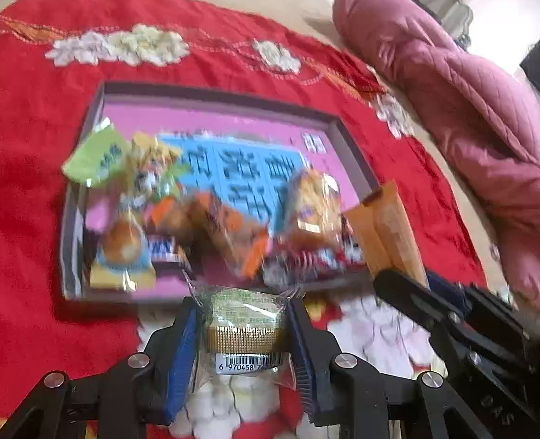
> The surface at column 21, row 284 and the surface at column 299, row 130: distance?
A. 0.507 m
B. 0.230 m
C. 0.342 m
C
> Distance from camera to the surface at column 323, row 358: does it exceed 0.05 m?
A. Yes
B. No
A
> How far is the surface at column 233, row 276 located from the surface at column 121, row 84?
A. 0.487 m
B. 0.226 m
B
